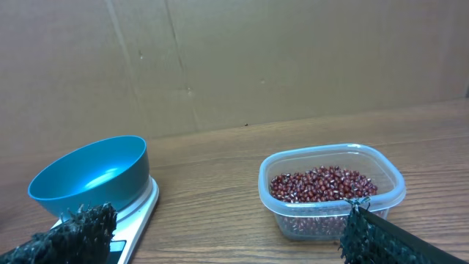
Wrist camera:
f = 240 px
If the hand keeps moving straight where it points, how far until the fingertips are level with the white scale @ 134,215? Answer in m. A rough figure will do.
0.20 m ahead.
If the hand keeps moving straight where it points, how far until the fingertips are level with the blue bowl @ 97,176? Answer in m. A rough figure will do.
0.28 m ahead.
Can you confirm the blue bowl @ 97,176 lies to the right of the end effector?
No.
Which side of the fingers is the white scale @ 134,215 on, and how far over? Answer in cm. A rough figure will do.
Something like 15 cm left.
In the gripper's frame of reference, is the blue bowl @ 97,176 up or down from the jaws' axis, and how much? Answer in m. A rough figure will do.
Go 0.18 m down.
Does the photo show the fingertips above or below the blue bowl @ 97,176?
The fingertips appear below the blue bowl @ 97,176 in the photo.
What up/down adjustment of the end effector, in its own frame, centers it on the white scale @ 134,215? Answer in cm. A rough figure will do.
The gripper should go 19 cm down.
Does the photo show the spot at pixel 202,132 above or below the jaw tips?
In the photo, the spot at pixel 202,132 is above the jaw tips.
